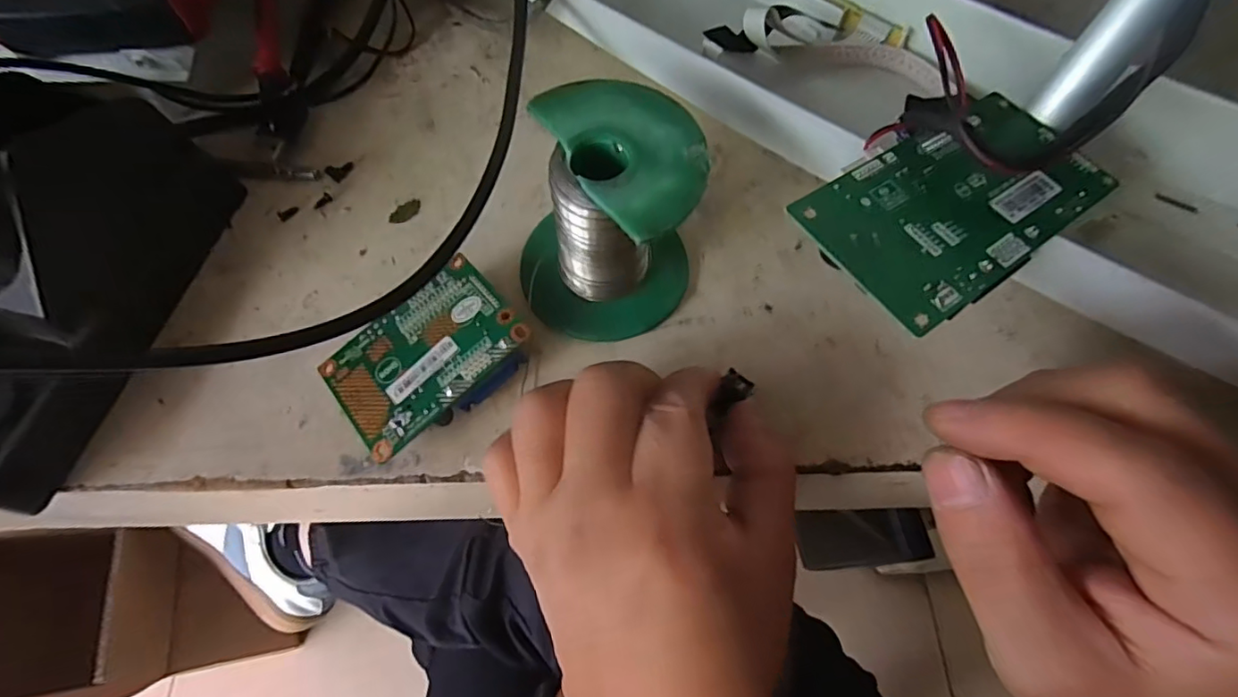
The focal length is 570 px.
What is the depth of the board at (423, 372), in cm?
21.4
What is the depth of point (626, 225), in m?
0.180
